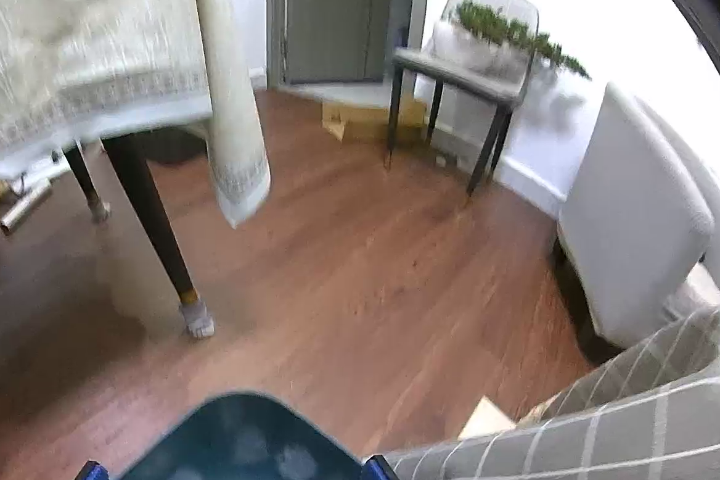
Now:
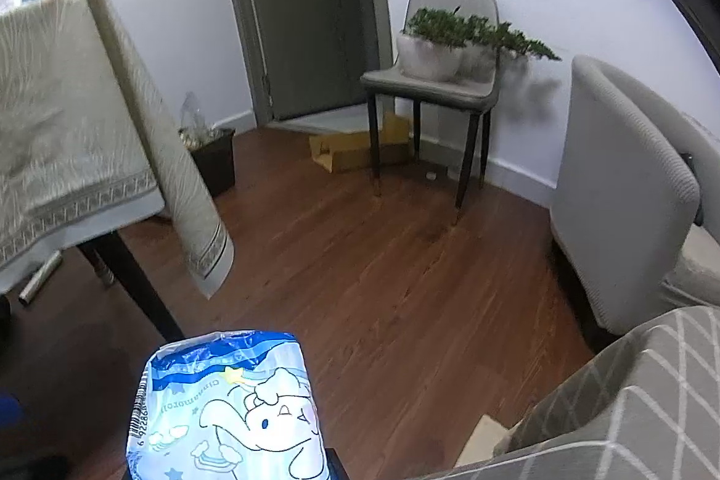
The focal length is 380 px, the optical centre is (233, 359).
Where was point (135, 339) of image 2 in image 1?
[123, 276]
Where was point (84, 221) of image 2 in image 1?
[121, 111]
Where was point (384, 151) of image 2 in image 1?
[399, 129]
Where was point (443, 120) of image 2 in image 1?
[460, 112]
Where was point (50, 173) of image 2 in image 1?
[94, 49]
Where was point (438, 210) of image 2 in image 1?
[446, 195]
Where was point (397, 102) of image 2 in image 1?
[417, 85]
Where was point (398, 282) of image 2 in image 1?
[405, 255]
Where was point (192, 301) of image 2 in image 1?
[188, 242]
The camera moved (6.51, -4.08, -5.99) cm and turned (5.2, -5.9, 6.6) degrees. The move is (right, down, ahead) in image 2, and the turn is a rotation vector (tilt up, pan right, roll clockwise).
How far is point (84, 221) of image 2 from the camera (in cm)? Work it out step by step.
Same point in image 1: (121, 111)
Lens distortion: too large to triangulate
Estimated depth ≈ 37.5 cm
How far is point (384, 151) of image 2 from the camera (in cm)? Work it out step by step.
Same point in image 1: (399, 129)
Lens distortion: too large to triangulate
Estimated depth ≈ 125.3 cm
